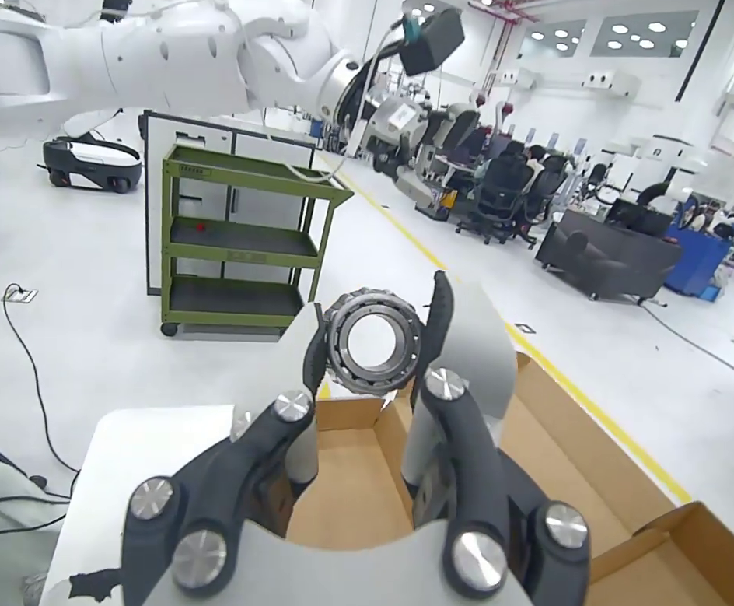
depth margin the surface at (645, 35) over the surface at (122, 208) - 2.18m
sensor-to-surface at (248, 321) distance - 1.60m
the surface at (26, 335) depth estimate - 1.35m
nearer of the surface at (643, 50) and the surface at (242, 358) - the surface at (242, 358)
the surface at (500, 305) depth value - 2.50m
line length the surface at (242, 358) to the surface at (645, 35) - 6.54m
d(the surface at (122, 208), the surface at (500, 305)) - 2.69m
